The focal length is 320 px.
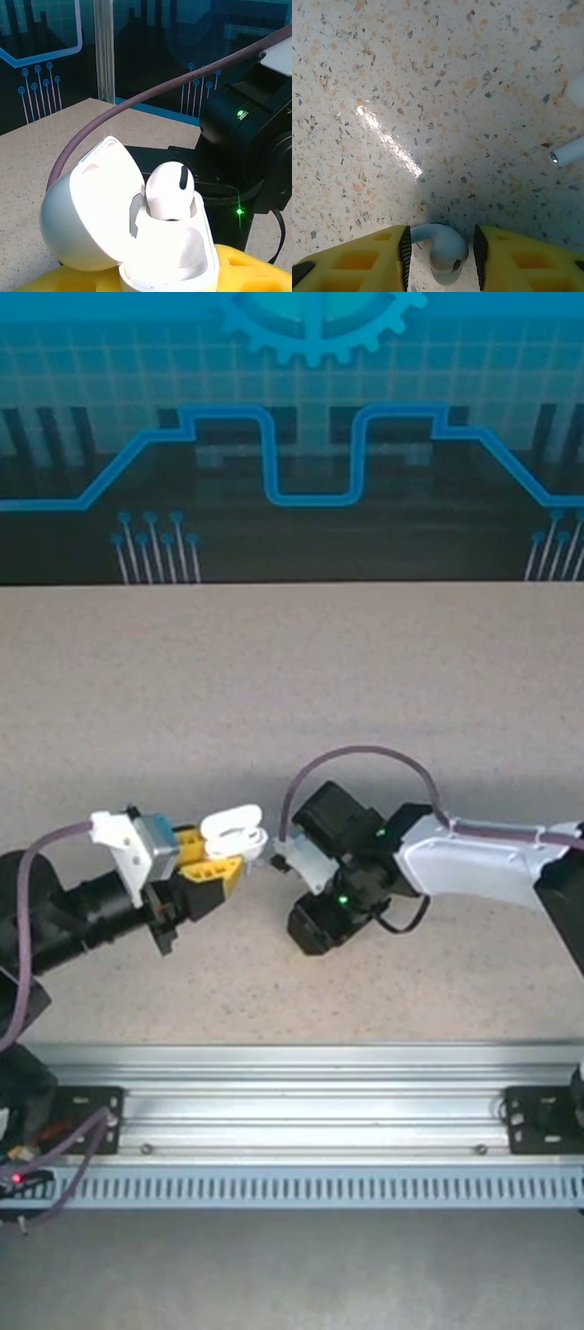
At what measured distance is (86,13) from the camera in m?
0.852

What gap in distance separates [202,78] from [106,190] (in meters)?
0.769

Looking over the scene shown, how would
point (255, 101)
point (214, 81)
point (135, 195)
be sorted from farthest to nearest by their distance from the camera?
1. point (214, 81)
2. point (255, 101)
3. point (135, 195)

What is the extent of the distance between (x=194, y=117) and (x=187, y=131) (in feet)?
0.370

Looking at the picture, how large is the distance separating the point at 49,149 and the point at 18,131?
124mm

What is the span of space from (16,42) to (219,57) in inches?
18.35

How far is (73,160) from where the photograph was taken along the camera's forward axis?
64.3cm

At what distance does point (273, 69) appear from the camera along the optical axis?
203 millimetres

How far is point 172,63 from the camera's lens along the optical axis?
0.839m

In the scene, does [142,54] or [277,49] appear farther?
[142,54]

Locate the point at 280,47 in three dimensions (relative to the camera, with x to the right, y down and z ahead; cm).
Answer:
(9.1, -6.7, 20.9)

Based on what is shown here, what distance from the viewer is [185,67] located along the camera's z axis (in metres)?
0.823

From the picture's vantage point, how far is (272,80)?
0.206 meters

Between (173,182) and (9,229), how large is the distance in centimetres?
44.5

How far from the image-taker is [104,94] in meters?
0.975

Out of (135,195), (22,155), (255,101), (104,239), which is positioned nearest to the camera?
(104,239)

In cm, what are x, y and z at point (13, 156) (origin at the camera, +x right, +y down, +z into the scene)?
(-26.7, 2.2, 65.4)

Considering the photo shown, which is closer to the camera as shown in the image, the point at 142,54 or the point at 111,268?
the point at 111,268

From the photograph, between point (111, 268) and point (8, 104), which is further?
point (8, 104)

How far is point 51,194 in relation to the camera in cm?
6.1

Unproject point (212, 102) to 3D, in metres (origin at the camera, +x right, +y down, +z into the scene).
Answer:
(0.049, -0.032, 0.231)

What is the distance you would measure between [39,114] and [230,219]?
68.9 cm

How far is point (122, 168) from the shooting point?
9.3cm
